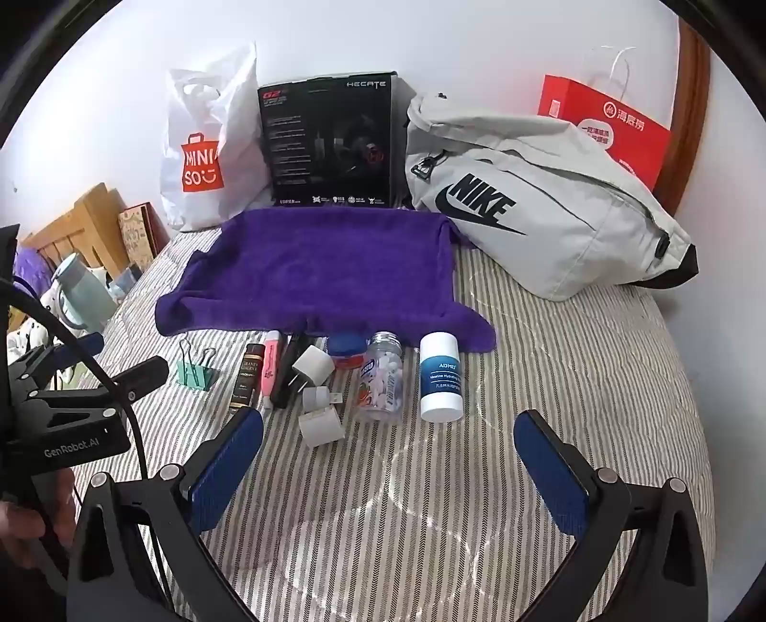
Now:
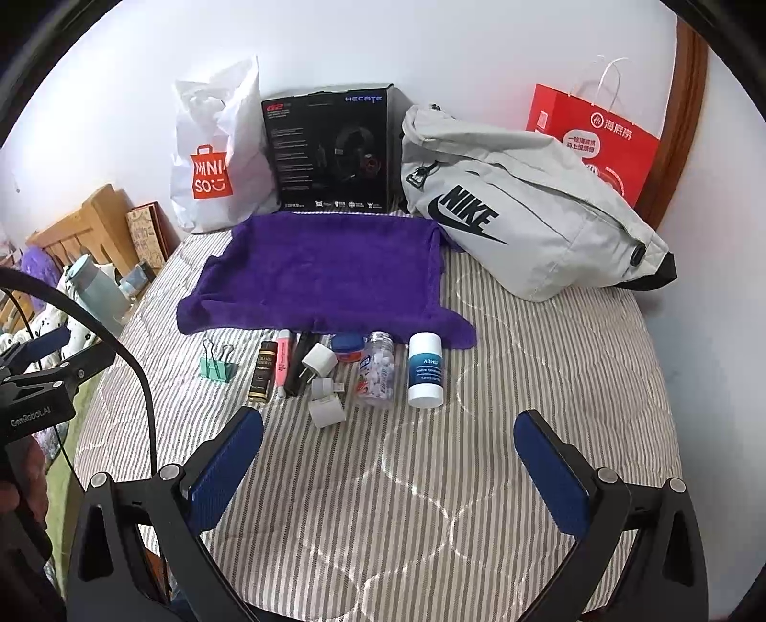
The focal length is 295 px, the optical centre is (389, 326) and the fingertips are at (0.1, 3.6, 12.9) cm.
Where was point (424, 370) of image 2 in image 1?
[440, 376]
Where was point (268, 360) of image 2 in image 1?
[253, 365]
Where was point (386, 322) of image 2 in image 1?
[392, 322]
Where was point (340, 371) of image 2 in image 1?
[338, 378]
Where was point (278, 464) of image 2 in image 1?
[263, 490]
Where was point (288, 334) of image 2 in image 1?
[278, 336]
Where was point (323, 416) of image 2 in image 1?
[317, 433]
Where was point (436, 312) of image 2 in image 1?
[450, 309]
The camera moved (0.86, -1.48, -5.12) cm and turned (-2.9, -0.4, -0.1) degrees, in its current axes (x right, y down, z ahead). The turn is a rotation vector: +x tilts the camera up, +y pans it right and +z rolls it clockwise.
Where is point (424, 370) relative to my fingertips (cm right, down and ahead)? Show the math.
Match in image 1: (440, 376)
Lens distortion: small
With the camera's turn undone = (440, 376) rotated by (2.9, 0.4, 0.1) degrees = (442, 361)
Shift in x = 442 - 424 = 18 px
Pixels from centre = 442 - 389 = 53 px
Depth = (focal length * move right - pixels from centre * move ahead) / shift = (295 * 0.86 - 53 * (-5.12)) / 18 = (253.7 - (-271.36)) / 18 = 525.06 / 18 = 29.2 cm
Right of the camera = (x - centre x) * depth / focal length = (424 - 389) * 29.2 / 295 = 3.5 cm
Down from the camera = (y - centre y) * depth / focal length = (370 - 326) * 29.2 / 295 = 4.4 cm
Offset = (right, down, depth) - fingertips = (3.5, 4.4, 29.2) - (0.1, 3.6, 12.9) = (3.4, 0.8, 16.3) cm
Between the fingers? no
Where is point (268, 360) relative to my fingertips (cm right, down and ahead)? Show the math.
Match in image 1: (253, 365)
Lens distortion: too large to triangulate
Depth by eye ≈ 32.6 cm
Right of the camera ≈ -14.3 cm
Down from the camera ≈ 4.0 cm
Offset = (right, down, depth) - fingertips = (-14.3, 4.0, 32.6) - (0.1, 3.6, 12.9) = (-14.4, 0.4, 19.7) cm
Between the fingers? no
